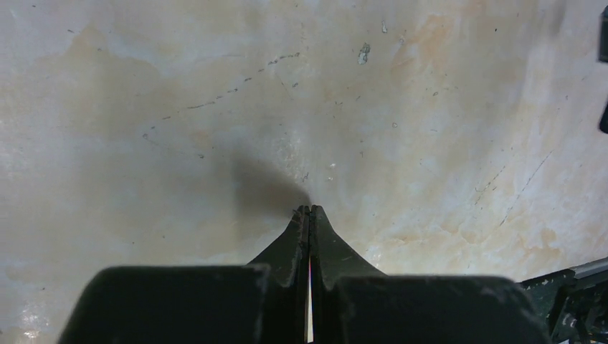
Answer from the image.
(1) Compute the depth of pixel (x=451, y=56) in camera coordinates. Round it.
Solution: 16 centimetres
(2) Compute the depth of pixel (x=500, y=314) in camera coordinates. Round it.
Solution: 3 centimetres
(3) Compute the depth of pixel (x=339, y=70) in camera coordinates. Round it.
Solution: 14 centimetres
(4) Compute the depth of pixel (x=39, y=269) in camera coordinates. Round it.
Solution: 11 centimetres
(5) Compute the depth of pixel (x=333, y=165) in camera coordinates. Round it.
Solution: 15 centimetres
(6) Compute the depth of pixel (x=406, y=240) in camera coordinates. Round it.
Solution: 19 centimetres
